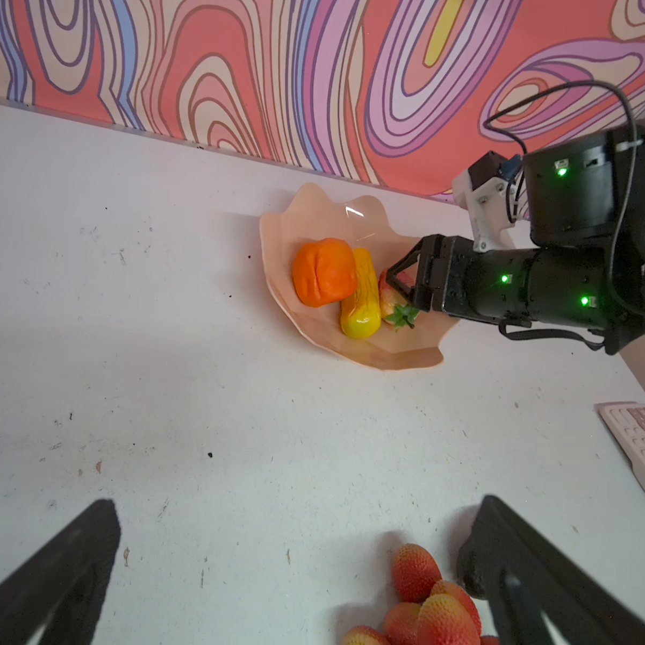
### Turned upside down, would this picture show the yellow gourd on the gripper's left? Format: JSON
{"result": "yes"}

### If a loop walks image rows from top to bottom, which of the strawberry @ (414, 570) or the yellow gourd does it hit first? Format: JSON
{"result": "the yellow gourd"}

